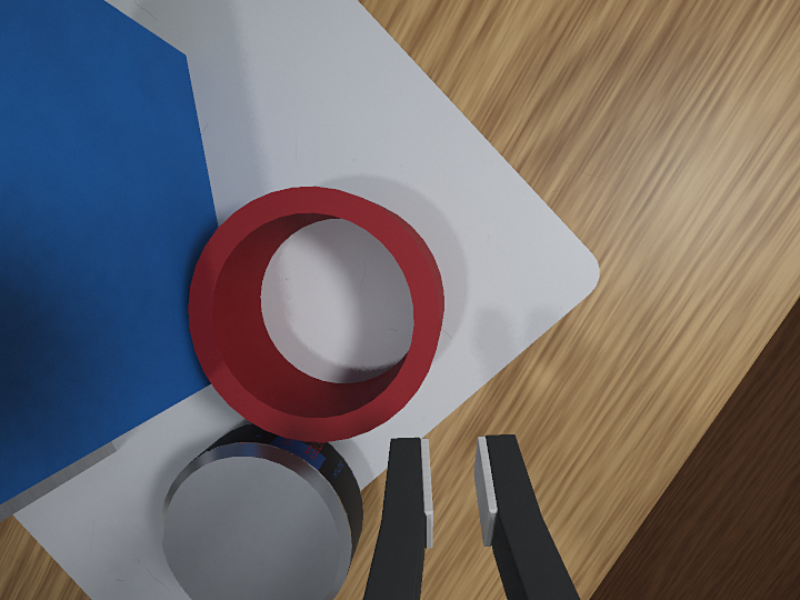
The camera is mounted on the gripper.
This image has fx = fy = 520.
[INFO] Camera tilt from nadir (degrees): 9
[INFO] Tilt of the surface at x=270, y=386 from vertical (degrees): 0
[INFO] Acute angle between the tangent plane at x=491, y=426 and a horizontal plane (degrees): 0
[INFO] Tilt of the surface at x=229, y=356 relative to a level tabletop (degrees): 89
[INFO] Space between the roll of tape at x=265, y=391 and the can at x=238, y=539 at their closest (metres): 0.014
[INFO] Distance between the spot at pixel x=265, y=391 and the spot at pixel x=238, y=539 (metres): 0.067
